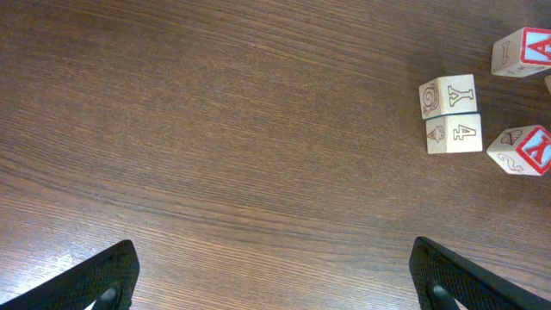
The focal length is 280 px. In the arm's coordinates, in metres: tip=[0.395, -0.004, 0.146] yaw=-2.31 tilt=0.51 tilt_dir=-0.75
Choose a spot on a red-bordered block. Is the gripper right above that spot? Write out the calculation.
Red-bordered block: pixel (536, 37)
Going straight down, the gripper lands at: (273, 202)
Offset right in the picture: about 0.212 m
Offset up in the picture: about 0.137 m
Picture right, in the arm's axes = (cos(yaw), sin(yaw)) = (cos(-2.31), sin(-2.31)) = (-0.674, -0.739)
Picture up, in the arm's axes = (-sin(yaw), cos(yaw)) = (0.739, -0.674)
Move = offset right * picture right + offset up * picture up = 0.212 * (-0.674, -0.739) + 0.137 * (0.739, -0.674) = (-0.042, -0.249) m
New position = tip + move = (0.395, -0.004) + (-0.042, -0.249) = (0.353, -0.253) m
Distance to move = sqrt((-0.042)^2 + (-0.249)^2) = 0.253 m
Lined up (within 0.02 m)? 0.253 >= 0.02, so no
